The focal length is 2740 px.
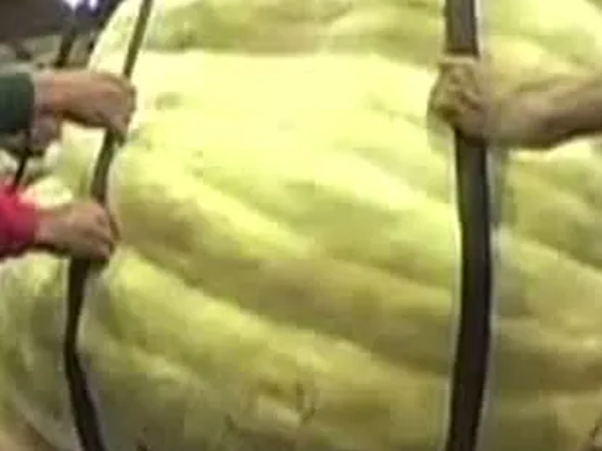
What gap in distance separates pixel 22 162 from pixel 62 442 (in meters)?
0.49

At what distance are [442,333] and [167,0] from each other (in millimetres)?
599

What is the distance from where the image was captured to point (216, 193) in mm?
2958

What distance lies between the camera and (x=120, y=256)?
3.03 m

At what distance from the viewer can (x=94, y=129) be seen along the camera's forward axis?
3.16 meters

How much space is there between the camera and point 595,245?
2.96 metres

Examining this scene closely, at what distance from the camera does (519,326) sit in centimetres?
290

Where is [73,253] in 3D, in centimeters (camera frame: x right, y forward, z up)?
(-25, 303, -3)

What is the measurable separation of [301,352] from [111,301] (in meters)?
0.24

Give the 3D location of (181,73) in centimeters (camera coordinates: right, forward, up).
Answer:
(-14, 312, 17)

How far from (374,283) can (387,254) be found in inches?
1.3

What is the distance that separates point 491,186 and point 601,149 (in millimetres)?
172

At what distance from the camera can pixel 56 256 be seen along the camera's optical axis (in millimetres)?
3089

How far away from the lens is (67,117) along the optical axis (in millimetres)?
3113

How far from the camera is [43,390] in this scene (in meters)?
3.14

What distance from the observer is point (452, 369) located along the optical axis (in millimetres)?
2914

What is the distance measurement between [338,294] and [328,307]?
0.06 feet

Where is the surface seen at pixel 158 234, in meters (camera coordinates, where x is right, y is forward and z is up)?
(-0.16, 3.00, -0.01)
